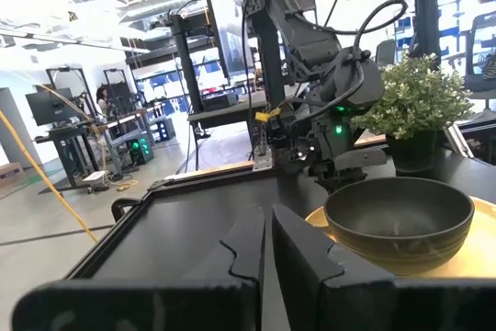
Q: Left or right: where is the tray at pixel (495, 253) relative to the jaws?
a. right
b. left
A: a
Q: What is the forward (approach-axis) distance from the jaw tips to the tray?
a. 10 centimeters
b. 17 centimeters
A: b
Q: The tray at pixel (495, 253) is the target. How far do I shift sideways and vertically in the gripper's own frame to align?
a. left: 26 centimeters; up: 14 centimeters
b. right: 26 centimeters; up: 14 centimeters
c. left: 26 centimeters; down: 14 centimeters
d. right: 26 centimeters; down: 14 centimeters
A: d
